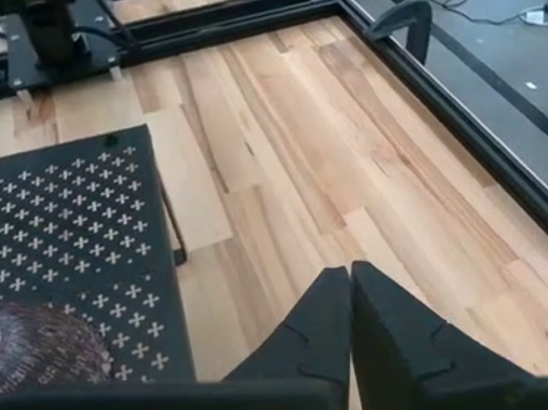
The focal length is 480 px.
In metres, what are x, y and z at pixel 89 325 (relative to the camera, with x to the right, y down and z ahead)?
(-0.085, 0.056, 0.227)

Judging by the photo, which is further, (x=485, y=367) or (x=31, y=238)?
(x=31, y=238)

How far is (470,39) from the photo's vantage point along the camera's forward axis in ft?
7.025

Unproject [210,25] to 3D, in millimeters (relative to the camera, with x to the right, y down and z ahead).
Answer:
(-85, -245, 656)

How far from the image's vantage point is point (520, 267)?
38.7 cm

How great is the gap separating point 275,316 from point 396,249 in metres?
0.120

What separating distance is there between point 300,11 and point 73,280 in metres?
0.529

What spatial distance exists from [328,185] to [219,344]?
0.184m

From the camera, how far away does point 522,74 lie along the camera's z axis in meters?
1.942

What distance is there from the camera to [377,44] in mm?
596

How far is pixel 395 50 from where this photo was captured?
580 millimetres

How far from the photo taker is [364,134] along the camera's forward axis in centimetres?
50.7

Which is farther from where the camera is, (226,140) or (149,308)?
(226,140)

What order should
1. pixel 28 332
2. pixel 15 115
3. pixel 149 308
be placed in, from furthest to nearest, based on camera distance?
1. pixel 15 115
2. pixel 149 308
3. pixel 28 332

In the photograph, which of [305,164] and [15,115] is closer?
[305,164]

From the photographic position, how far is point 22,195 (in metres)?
0.290

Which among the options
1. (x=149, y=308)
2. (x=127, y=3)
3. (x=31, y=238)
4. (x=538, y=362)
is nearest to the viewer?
(x=149, y=308)

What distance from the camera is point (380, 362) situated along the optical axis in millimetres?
77

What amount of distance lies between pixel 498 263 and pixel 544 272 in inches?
1.46

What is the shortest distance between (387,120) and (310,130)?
8.6 centimetres

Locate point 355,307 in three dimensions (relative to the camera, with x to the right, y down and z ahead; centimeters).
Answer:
(1.5, 1.8, 8.5)

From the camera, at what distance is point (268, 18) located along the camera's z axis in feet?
2.127

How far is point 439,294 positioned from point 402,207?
0.307ft
